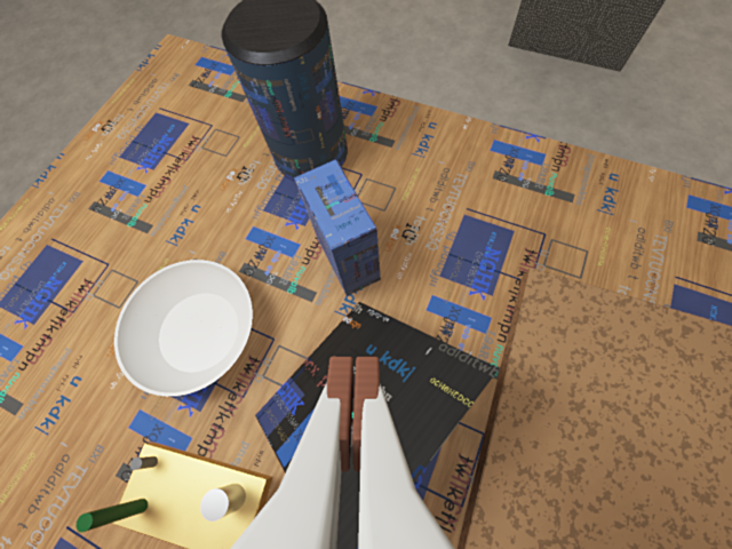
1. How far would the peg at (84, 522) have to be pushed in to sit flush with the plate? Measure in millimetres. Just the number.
46
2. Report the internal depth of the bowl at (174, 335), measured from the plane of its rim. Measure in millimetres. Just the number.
22
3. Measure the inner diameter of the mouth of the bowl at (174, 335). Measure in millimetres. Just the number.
92
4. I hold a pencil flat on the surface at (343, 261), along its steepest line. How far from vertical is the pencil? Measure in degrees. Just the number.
0
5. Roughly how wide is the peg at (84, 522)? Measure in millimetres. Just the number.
8
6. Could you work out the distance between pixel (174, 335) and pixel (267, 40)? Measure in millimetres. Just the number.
209
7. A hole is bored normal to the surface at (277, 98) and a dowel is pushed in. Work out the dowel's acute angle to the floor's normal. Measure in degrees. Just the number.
90
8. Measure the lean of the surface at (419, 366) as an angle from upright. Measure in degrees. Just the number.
47
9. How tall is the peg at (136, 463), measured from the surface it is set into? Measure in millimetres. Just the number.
17
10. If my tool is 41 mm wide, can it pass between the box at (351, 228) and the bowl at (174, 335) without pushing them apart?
yes
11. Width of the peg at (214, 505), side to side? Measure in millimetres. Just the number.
15
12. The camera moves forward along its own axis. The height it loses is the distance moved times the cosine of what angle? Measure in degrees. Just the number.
23
